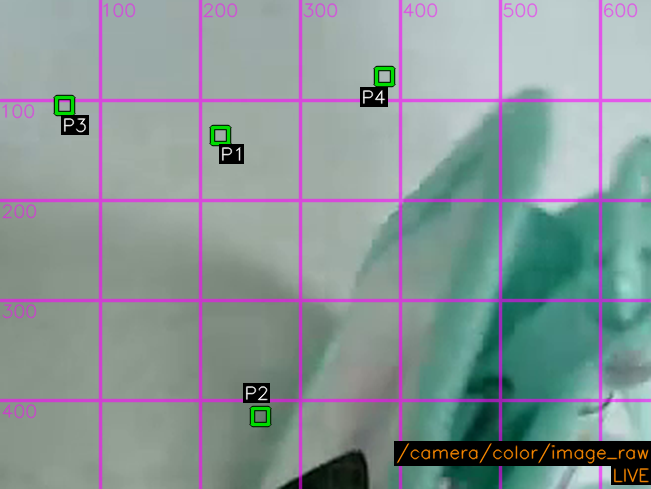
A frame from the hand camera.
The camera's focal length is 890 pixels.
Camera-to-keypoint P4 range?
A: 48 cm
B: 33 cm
B
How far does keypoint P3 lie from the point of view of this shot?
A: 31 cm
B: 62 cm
A
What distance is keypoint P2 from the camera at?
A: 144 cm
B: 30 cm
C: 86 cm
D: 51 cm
B
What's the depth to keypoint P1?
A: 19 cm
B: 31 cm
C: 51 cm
B
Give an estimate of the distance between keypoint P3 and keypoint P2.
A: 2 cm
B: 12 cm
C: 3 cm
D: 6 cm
B
